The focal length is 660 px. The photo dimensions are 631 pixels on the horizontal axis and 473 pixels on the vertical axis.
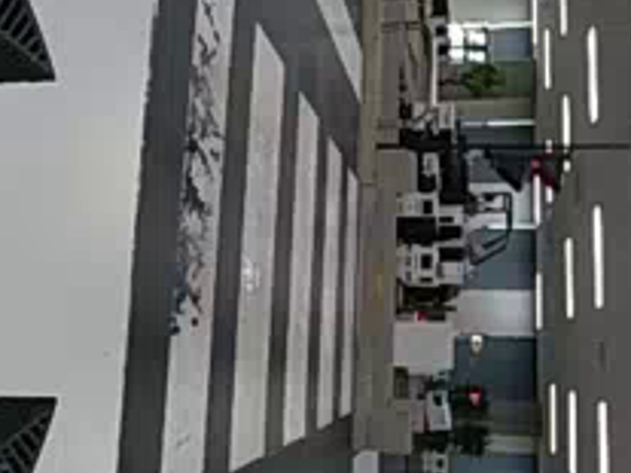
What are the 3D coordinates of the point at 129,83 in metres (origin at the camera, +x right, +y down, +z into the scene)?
(-0.178, -0.145, 0.622)

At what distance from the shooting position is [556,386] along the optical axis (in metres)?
11.74

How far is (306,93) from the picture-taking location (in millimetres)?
4509

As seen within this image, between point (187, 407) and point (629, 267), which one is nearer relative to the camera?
point (187, 407)

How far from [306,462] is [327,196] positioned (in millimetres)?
1985

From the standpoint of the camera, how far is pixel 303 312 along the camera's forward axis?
4423 millimetres

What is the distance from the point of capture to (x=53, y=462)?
50.3 centimetres

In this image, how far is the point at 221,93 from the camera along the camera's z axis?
2.92m

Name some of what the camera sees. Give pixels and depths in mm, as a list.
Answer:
- green plant [483, 80]: 14015 mm

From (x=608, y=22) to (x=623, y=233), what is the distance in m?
2.52

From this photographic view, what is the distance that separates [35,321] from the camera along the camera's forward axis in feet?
1.58

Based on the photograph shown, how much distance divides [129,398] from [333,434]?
3581 millimetres

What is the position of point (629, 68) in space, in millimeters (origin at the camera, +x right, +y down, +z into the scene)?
(3180, -1707, 6847)

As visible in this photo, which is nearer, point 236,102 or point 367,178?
point 236,102

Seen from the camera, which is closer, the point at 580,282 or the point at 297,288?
the point at 297,288

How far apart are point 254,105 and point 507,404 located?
12013mm

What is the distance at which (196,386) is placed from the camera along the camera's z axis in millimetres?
2688

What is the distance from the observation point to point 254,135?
134.45 inches
